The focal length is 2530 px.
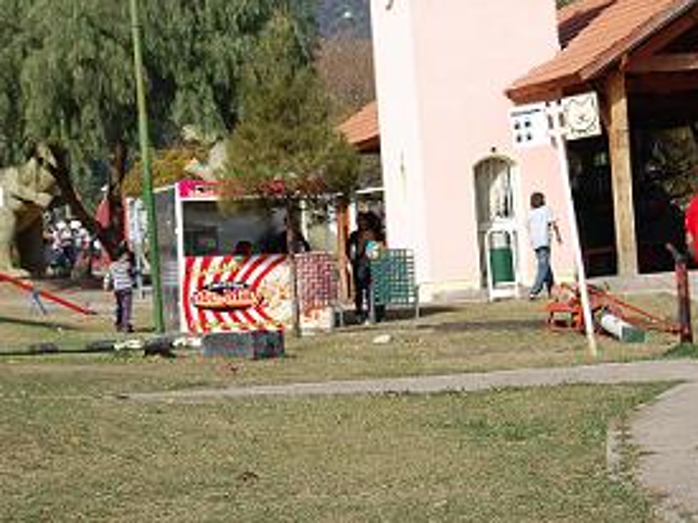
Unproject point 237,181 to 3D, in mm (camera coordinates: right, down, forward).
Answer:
(-1611, -1154, 36420)

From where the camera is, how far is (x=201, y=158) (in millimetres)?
59617

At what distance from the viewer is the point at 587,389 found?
21496 mm

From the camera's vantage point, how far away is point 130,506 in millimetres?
14025

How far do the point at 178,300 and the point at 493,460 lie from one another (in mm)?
21088

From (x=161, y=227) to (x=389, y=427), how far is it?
21.0m

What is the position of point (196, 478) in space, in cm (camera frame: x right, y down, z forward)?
(-93, 133, 1547)

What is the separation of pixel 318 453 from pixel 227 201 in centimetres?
2002

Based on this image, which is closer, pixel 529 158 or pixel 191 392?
pixel 191 392

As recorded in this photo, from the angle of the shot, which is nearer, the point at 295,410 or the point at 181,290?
the point at 295,410

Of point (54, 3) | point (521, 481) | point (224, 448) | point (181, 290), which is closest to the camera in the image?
point (521, 481)

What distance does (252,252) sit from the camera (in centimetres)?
3739

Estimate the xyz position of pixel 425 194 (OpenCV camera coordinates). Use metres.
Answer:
(1.32, -1.17, 43.77)

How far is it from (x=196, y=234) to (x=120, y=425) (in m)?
20.0

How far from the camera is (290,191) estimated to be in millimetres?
36524

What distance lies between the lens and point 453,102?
43.8 meters

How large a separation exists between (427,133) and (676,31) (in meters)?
5.29

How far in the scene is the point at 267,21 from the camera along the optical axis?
191 feet

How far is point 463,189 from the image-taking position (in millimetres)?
43966

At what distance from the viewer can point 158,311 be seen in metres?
35.8

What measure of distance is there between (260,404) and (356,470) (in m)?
5.55

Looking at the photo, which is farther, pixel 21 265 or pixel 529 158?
pixel 21 265

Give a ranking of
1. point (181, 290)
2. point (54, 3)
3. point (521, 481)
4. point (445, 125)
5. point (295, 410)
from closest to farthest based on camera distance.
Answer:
point (521, 481) → point (295, 410) → point (181, 290) → point (445, 125) → point (54, 3)
